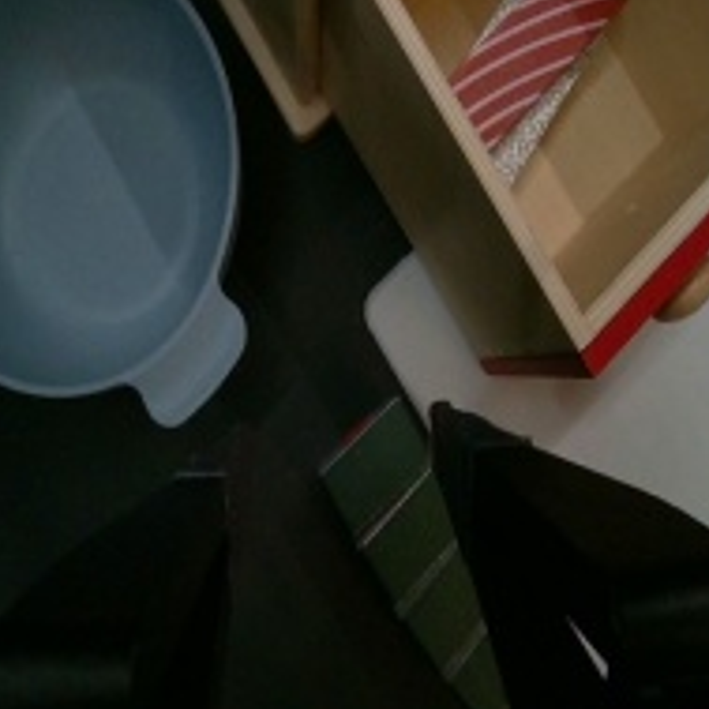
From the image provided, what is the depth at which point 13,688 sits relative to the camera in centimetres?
6.7

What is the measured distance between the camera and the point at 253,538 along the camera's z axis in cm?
26.4

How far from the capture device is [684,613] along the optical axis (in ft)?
0.24

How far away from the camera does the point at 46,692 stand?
68mm

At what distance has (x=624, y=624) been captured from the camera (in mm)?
73

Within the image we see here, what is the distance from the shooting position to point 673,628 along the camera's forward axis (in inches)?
2.88

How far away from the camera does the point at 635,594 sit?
0.07 meters

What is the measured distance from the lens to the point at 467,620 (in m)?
0.25
